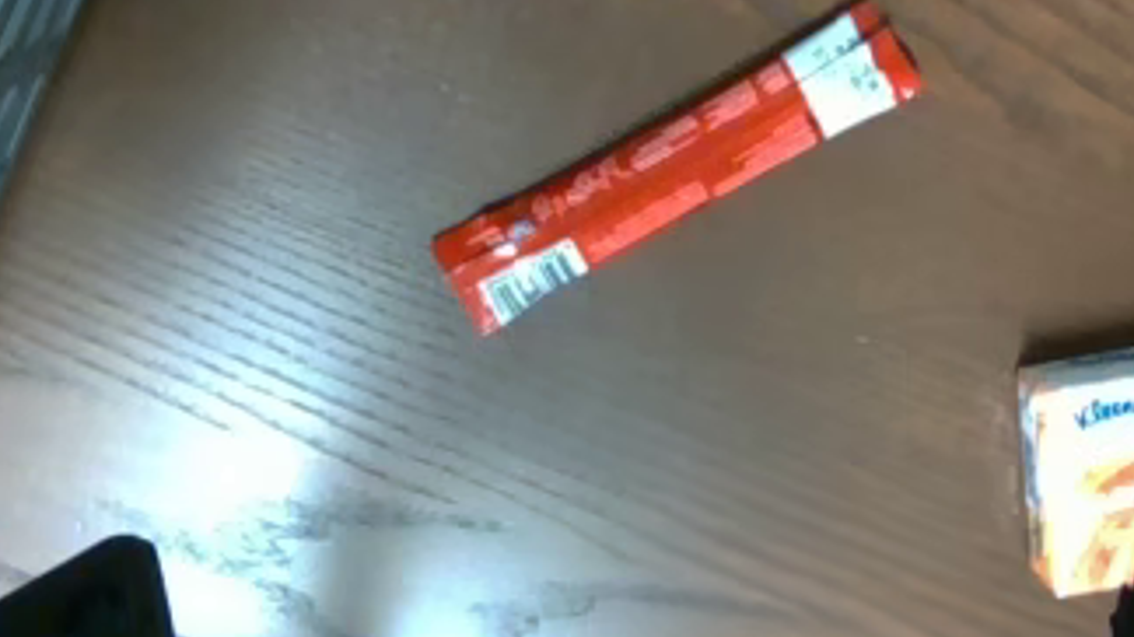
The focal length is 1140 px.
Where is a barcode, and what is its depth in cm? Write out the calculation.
Pixel: (551, 267)
Edge pixels: (487, 306), (577, 252)
Span in pixels = √((577 − 487)² + (306 − 252)²) = 105 px
Real span ≈ 3.3 cm
Depth = focal length × real span / span in pixels = 1140 × 3.3 / 105 = 35.8 cm
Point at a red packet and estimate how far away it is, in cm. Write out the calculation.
Pixel: (841, 75)
Edge pixels: (457, 288), (897, 42)
Span in pixels = √((897 − 457)² + (288 − 42)²) = 504 px
Real span ≈ 15.7 cm
Depth = focal length × real span / span in pixels = 1140 × 15.7 / 504 = 35.5 cm
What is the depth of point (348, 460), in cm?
36.6
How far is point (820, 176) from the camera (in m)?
0.367
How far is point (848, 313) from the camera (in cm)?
37.6
